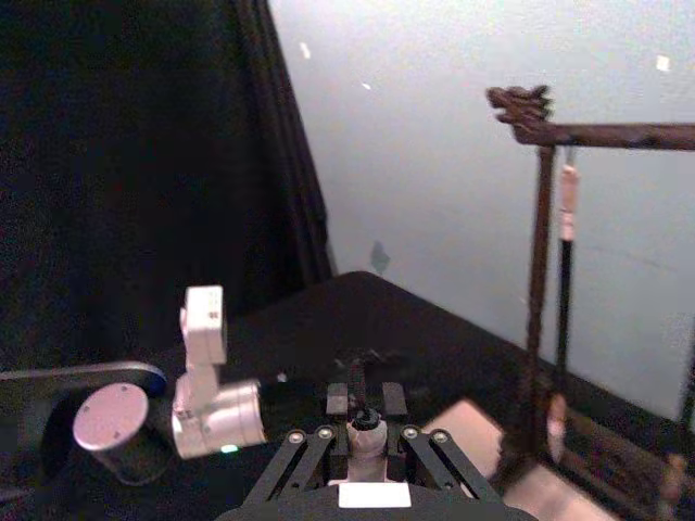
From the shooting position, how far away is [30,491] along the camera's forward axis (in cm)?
34.2

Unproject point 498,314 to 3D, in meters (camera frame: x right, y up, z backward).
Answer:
(0.225, -0.078, -0.626)

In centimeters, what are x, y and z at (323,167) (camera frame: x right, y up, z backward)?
(-4.7, 19.8, -90.6)

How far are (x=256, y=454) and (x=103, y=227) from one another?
0.500 m

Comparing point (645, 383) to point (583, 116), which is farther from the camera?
point (645, 383)

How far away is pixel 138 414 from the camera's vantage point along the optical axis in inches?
13.55

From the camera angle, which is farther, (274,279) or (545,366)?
(274,279)

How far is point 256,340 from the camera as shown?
0.745 meters

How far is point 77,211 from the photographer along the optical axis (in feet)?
2.373

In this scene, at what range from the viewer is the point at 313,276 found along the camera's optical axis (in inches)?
40.46

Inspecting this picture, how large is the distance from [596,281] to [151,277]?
0.742 metres

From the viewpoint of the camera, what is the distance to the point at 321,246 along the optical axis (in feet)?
3.350

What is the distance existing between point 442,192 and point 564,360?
1.169 ft

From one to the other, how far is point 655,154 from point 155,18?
0.773 m

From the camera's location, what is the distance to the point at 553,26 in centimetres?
41.3

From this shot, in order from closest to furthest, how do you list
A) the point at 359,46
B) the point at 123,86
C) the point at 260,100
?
1. the point at 359,46
2. the point at 123,86
3. the point at 260,100

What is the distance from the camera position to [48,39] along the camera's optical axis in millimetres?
654

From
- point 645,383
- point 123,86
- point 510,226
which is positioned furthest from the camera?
point 123,86

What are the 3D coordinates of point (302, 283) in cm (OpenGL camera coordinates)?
(-10.3, -5.5, -103.1)

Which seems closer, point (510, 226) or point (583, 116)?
point (583, 116)

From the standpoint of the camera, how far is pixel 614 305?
0.467 meters

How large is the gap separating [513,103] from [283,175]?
2.219 ft

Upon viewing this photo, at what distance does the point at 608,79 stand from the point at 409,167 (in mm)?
318
